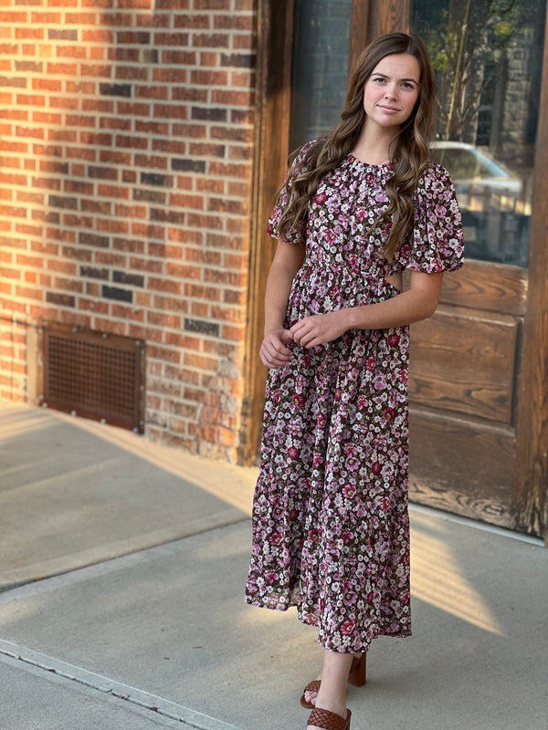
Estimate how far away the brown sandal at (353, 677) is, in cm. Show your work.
Edge pixels: (300, 698), (366, 670)
Actual span ~ 20.5 cm
Apparent span = sqrt((366 - 300)**2 + (698 - 670)**2) = 72 px
Focal length ~ 1200 px
Distance = focal length * actual span / apparent span = 1200 * 20.5 / 72 = 341.7 cm
